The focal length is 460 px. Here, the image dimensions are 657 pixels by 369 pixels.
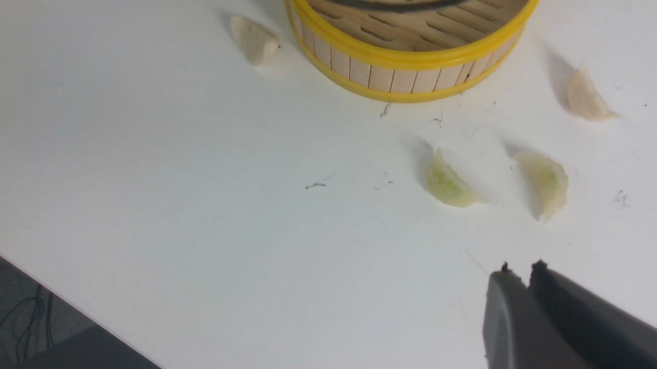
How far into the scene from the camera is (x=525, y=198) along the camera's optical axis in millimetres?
386

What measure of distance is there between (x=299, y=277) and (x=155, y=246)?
0.394ft

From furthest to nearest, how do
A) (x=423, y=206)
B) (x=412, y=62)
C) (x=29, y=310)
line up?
(x=29, y=310), (x=423, y=206), (x=412, y=62)

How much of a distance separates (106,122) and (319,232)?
21.3 centimetres

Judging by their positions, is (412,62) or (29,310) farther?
(29,310)

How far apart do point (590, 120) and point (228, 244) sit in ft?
1.064

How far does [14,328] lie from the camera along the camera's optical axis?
1.175 metres

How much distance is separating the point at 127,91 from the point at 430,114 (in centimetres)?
27.1

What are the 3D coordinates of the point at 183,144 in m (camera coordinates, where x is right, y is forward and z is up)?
(-0.134, 0.404, 0.042)

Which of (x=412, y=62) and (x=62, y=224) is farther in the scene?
(x=62, y=224)

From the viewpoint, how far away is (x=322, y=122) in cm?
40.9

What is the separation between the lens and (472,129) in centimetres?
40.5

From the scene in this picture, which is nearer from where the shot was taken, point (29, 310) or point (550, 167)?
point (550, 167)

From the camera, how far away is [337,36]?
361 mm

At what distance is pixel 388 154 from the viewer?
39.9 cm

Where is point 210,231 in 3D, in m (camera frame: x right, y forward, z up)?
(-0.105, 0.382, -0.032)

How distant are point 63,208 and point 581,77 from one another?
44.6 cm

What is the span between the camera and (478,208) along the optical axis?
384 millimetres

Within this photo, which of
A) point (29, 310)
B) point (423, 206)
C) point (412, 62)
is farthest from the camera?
point (29, 310)

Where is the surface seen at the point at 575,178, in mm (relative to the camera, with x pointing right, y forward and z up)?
(198, 390, 12)

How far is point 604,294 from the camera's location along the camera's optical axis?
0.363 m

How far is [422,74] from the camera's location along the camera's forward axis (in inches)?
14.54

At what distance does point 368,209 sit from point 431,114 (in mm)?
103
